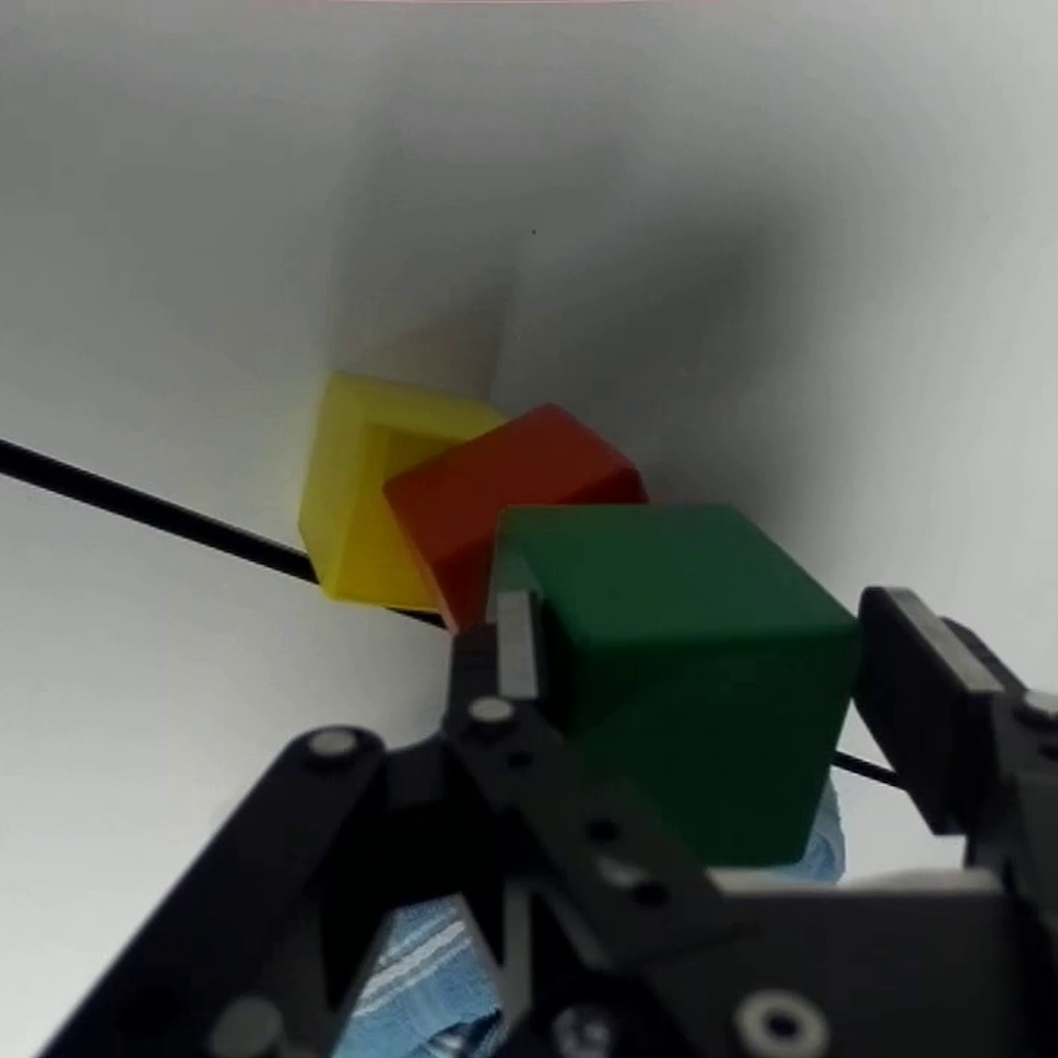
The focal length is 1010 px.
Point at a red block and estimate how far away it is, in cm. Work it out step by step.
Position in the image: (537, 465)
Opposite edges: (417, 559), (624, 456)
Apparent size = √((624 - 417)² + (559 - 456)²) = 231 px
Real size ≈ 5.0 cm
Distance = focal length × real size / apparent size = 1010 × 5.0 / 231 = 21.9 cm
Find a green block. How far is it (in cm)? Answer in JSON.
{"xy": [706, 644], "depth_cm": 15.3}
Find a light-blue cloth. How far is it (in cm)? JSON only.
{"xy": [425, 1016], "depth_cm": 33.5}
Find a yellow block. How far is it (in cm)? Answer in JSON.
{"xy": [393, 423], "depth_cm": 25.0}
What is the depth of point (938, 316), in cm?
34.9
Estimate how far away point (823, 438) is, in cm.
35.4
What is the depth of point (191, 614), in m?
0.31
